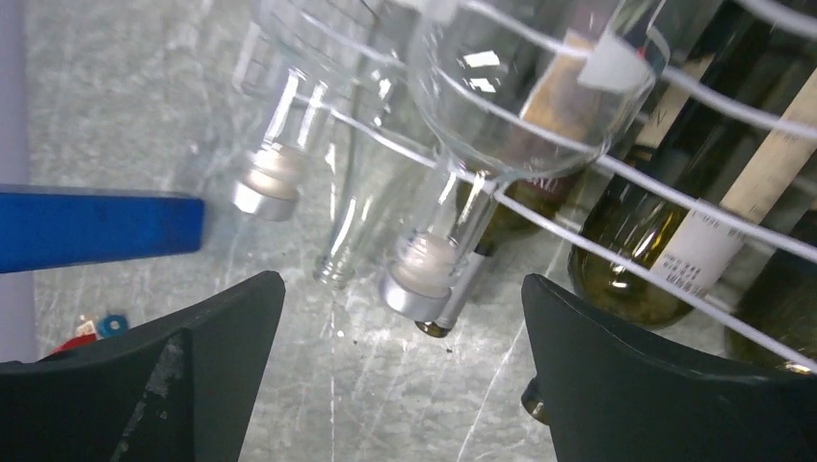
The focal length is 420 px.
To put the rack at <795, 23> dead centre, is aiming the camera a bit more to the right the correct fix?
1) yes
2) no
Answer:
1)
From the camera's view, to catch the shiny silver cap at <421, 307> before it topples sideways into the wine bottle at <744, 161>, put the support on its right or left side?
1) left
2) right
Answer:
2)
If the photo were rotated 180 degrees, which side would the wine bottle at <744, 161> end up on, right or left?
1) right
2) left
Answer:
2)
